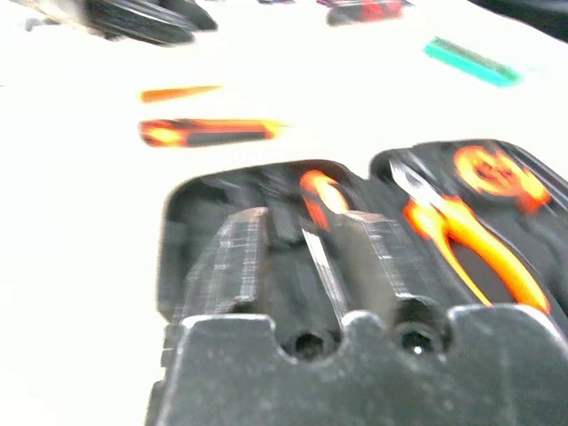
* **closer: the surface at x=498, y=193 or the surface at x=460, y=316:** the surface at x=460, y=316
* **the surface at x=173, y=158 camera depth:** 0.30 m
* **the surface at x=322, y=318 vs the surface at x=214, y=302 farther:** the surface at x=322, y=318
